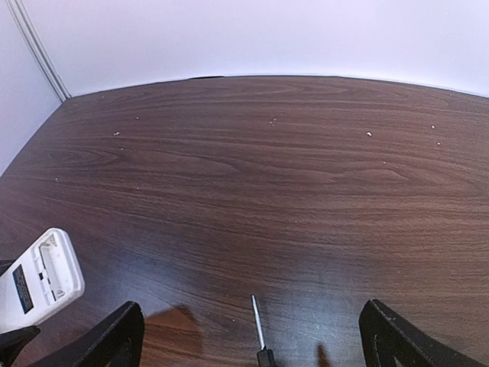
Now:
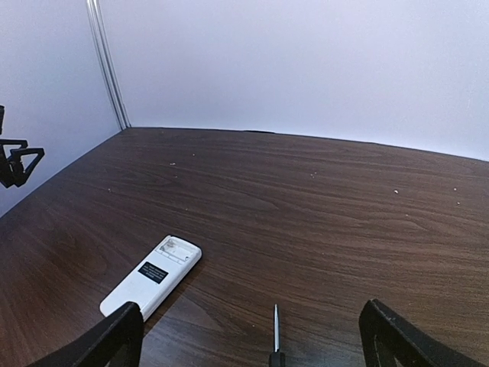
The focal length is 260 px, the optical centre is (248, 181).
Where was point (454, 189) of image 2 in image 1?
[432, 126]
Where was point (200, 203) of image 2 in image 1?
[151, 178]
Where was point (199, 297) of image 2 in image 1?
[169, 294]
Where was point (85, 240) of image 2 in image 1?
hidden
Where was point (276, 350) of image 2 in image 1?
[262, 348]
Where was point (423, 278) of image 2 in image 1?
[410, 239]
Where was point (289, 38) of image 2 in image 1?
out of view
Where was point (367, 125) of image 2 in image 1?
[327, 58]
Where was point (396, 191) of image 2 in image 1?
[369, 134]
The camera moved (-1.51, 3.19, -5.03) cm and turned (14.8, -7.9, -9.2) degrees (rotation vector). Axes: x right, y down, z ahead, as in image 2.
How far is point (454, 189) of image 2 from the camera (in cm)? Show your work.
Match in image 1: (432, 126)
Lens distortion: too large to triangulate
Depth by eye ≈ 33.0 cm
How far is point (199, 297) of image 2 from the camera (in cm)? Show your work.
Match in image 1: (169, 294)
Lens distortion: too large to triangulate
Depth by eye ≈ 25.3 cm
